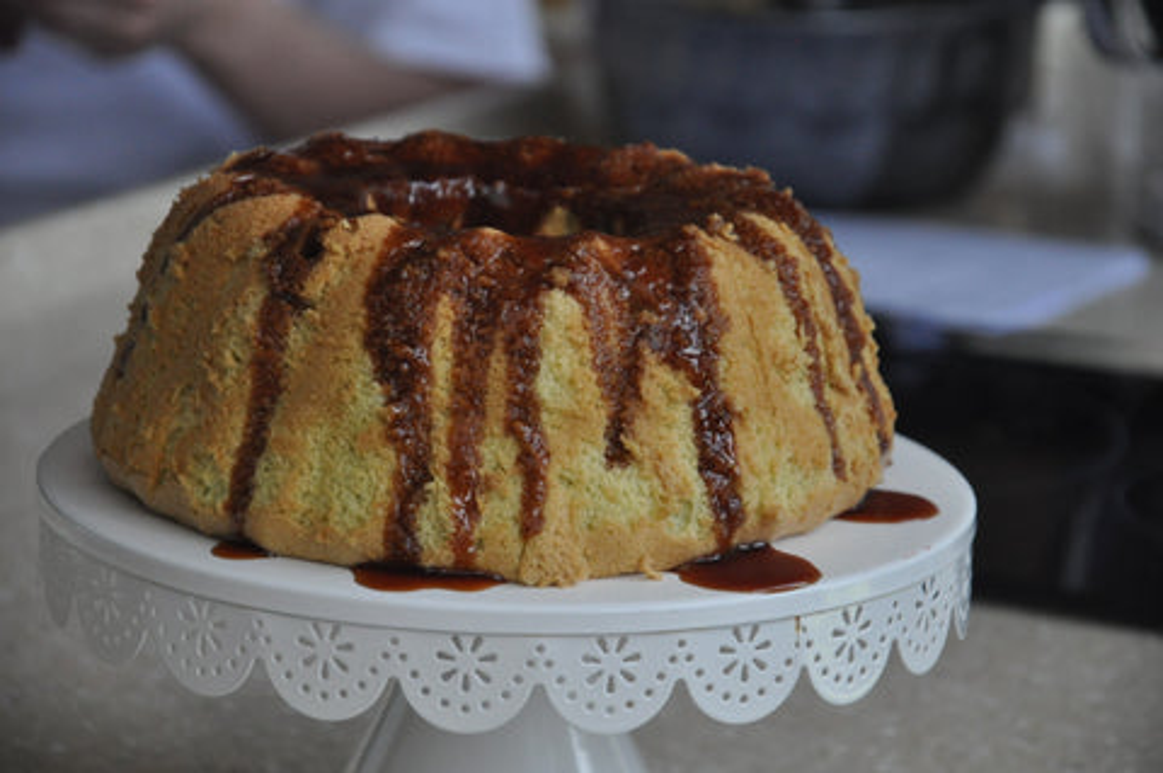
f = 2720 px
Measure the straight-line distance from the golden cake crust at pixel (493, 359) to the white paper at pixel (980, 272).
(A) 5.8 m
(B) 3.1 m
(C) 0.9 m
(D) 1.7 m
C
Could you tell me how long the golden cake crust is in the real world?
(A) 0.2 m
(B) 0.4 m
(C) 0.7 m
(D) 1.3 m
A
